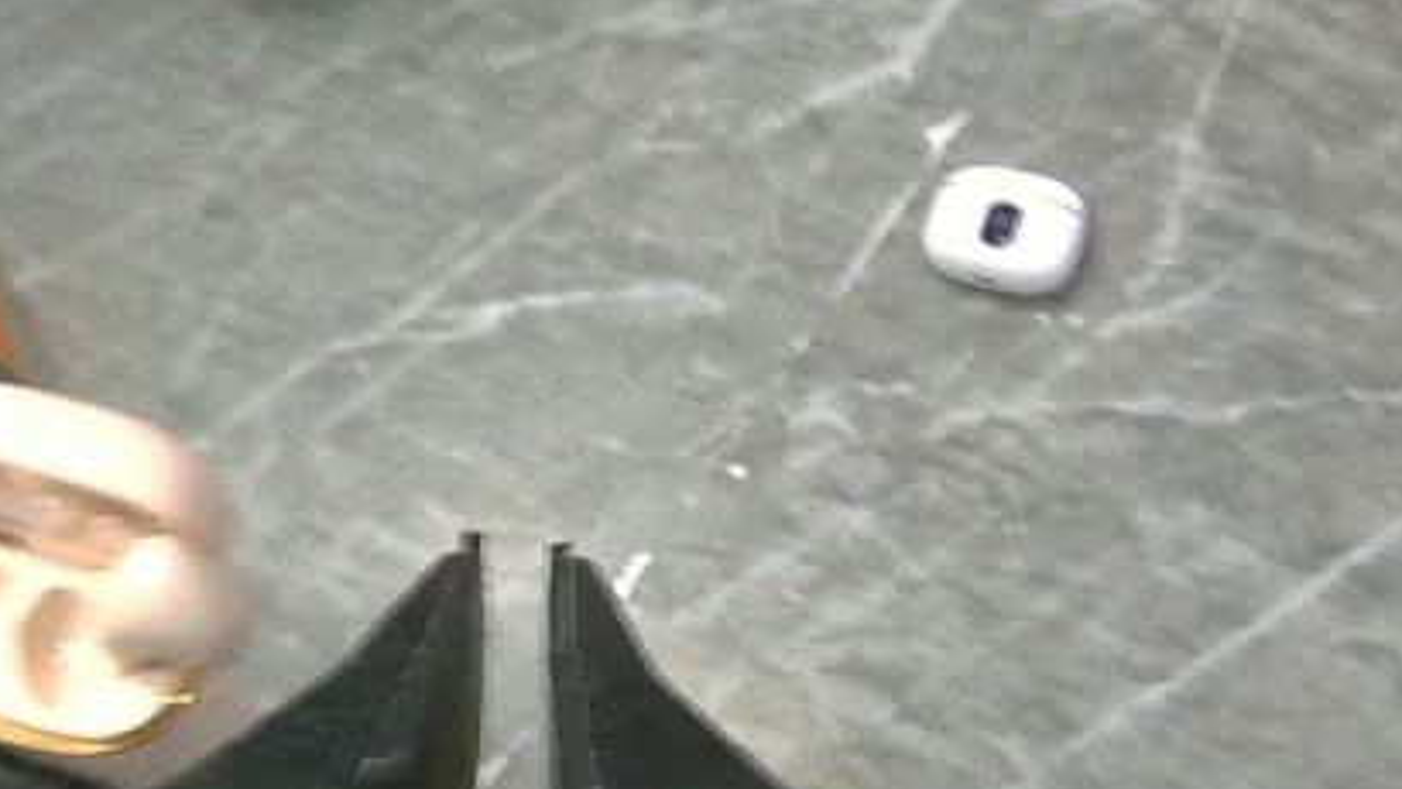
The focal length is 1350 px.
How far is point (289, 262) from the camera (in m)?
0.572
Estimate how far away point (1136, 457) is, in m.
0.446
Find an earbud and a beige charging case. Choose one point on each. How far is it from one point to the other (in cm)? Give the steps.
Earbud: pixel (166, 602), depth ≈ 15.6 cm
Beige charging case: pixel (59, 619), depth ≈ 17.2 cm
Offset across the image ≈ 1.9 cm
Depth offset = 17.2 − 15.6 = 1.6 cm
Straight-line distance = √(offset across the image² + depth offset²) = √(1.9² + 1.6²) = 2.5 cm
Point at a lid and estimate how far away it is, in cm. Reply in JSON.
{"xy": [49, 471], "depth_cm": 16.1}
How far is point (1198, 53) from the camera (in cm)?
51.3
